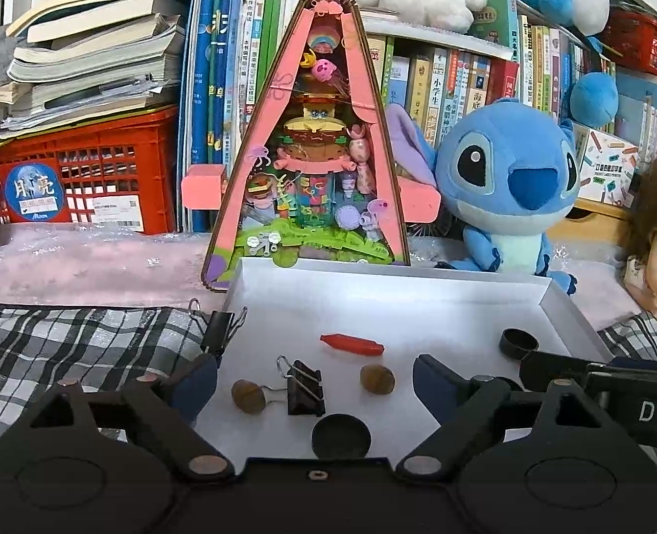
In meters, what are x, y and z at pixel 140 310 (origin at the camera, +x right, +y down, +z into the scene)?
(-0.149, 0.034, 0.261)

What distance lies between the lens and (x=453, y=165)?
294 mm

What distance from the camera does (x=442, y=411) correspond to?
112 millimetres

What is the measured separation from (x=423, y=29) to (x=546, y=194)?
207mm

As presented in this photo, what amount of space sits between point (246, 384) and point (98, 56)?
31.9 centimetres

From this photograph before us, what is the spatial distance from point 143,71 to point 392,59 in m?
0.252

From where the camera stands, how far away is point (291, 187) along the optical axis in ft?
0.938

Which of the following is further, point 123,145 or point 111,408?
point 123,145

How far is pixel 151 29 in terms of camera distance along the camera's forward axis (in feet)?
0.813

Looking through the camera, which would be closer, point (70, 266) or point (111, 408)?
point (111, 408)

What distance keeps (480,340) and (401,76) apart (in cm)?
29.6

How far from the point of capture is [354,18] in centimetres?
19.5

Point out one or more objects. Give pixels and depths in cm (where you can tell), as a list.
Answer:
- checked cloth (51, 354): 20.7 cm
- white tray (565, 305): 28.8 cm
- black ring-like cap (518, 342)
- black round cap (340, 435): 19.1 cm
- pink triangular toy house (310, 158): 27.2 cm
- black binder clip (305, 388): 20.9 cm

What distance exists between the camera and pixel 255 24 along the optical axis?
0.286m

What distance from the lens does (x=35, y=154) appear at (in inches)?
11.71

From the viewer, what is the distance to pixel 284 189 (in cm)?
28.7

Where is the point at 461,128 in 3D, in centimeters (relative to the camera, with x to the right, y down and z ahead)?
(11.7, -12.1, 28.8)

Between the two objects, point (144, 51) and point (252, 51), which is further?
point (252, 51)
